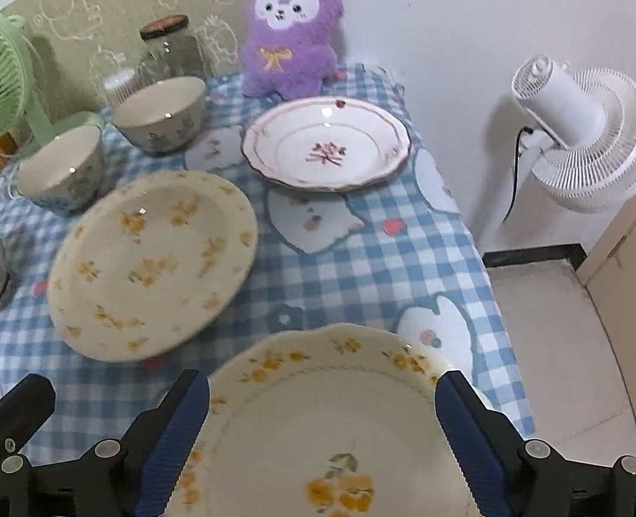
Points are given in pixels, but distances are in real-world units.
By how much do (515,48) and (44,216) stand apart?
82.8 centimetres

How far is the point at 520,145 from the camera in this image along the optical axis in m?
0.54

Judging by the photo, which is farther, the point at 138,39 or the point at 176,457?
the point at 138,39

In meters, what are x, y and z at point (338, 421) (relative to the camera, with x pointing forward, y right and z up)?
(0.219, 0.014, -0.107)

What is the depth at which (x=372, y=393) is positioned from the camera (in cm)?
22.4

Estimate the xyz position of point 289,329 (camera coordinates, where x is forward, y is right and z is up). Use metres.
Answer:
(0.265, -0.022, -0.053)

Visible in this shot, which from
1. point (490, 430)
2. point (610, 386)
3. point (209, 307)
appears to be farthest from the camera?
point (610, 386)

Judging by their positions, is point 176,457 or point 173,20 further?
point 173,20

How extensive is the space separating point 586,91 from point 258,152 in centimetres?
54.1

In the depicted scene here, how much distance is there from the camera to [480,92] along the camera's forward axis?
610mm

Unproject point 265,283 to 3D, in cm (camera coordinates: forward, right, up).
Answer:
(29.8, -4.4, -2.1)

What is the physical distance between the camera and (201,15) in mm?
450

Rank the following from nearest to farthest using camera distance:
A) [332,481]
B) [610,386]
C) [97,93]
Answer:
[332,481], [97,93], [610,386]

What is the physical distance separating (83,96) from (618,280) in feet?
5.03

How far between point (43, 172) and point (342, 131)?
38.6 cm

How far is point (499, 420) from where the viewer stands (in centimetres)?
7.8

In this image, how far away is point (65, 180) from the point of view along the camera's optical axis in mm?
307

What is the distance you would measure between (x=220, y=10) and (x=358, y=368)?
540 mm

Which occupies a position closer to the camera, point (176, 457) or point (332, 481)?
point (176, 457)

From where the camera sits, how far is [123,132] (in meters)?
0.36

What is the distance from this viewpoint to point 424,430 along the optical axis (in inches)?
8.03

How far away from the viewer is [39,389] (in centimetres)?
10.2

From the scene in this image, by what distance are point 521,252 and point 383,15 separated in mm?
933
